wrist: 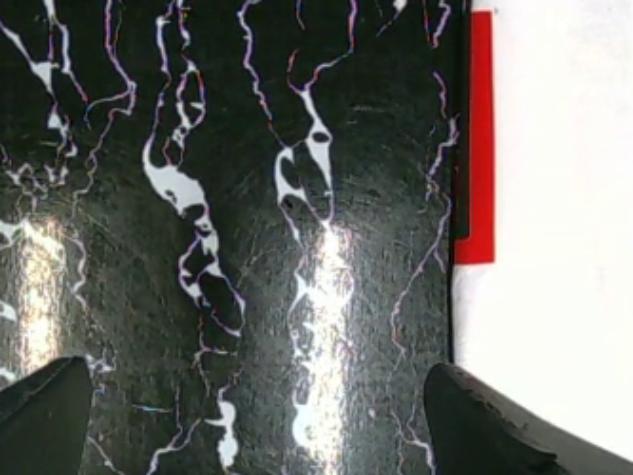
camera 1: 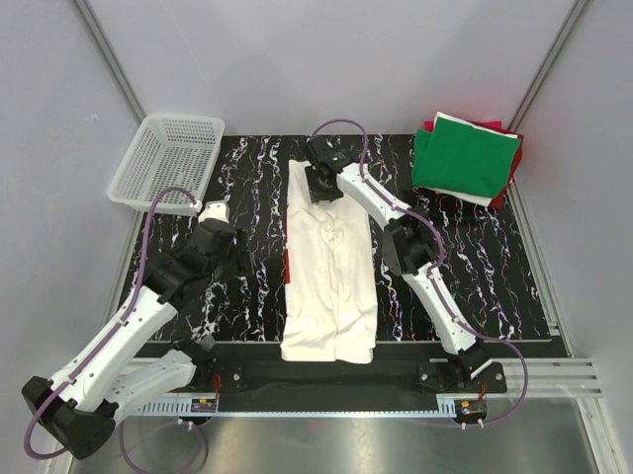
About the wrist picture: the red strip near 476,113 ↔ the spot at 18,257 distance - 19.9 centimeters
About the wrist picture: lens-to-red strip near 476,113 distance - 31.7 centimeters
